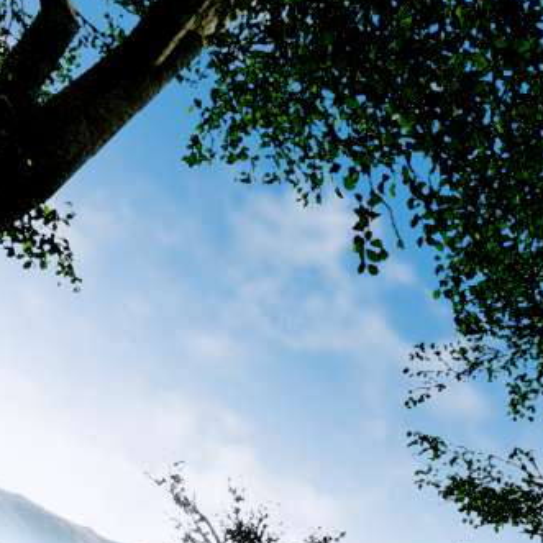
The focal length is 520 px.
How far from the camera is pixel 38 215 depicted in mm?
6802

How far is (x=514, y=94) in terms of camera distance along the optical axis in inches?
295

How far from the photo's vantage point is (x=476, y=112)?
4571 millimetres

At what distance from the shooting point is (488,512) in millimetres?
12377

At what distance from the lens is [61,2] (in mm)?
7907

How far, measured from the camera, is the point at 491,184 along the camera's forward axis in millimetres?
4844
